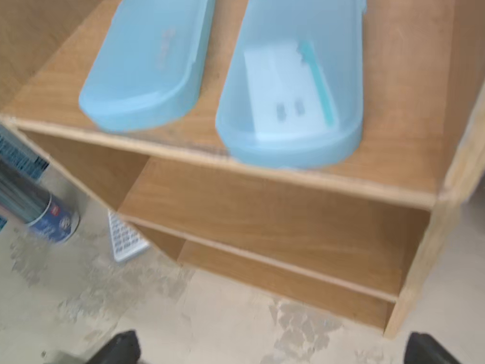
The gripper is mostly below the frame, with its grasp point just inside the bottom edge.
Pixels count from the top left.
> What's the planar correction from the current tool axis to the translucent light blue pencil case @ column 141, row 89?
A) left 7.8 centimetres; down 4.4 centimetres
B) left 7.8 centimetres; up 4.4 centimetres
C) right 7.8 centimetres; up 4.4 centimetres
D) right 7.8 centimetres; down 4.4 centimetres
B
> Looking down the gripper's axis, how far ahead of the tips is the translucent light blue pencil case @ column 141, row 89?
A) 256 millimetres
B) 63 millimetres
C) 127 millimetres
C
